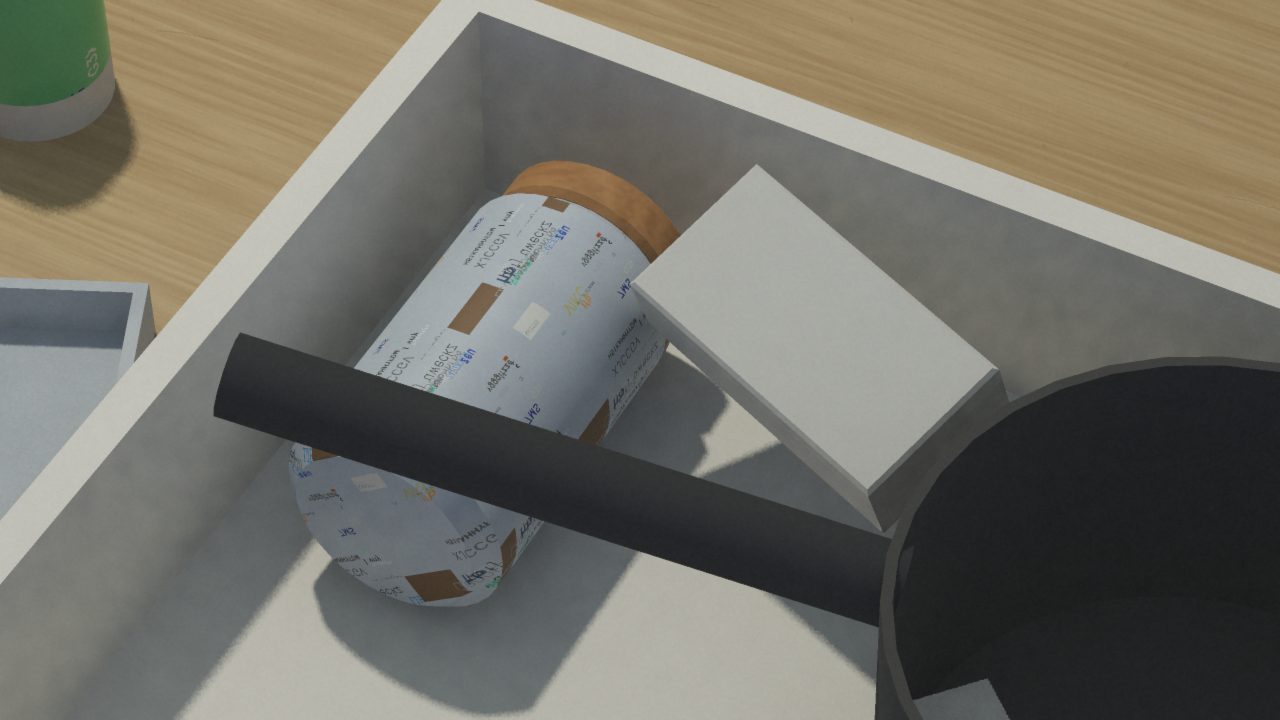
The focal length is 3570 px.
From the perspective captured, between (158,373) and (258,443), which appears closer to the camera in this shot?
(158,373)

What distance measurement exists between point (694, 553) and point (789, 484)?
141mm

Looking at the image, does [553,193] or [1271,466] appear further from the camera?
[553,193]

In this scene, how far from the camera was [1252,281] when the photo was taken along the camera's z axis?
37.58 inches

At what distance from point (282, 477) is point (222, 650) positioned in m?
0.06

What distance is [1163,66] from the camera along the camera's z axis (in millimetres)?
1120

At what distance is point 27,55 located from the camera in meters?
1.07

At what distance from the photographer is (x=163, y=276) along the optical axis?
3.467ft

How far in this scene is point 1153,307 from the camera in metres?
0.97

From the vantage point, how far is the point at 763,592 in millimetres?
975

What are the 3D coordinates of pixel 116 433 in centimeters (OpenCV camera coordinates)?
(-13.4, 1.9, 91.7)

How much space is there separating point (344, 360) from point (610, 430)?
80 mm

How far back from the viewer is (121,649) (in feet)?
3.15

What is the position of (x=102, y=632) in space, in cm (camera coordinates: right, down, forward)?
(-14.2, 7.2, 94.7)

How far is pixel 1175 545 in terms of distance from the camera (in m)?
0.95

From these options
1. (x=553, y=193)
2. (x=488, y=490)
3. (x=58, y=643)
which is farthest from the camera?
(x=553, y=193)

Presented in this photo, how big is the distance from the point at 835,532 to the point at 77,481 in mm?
195

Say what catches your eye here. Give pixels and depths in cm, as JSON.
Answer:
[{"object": "block", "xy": [818, 344], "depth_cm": 93.9}]
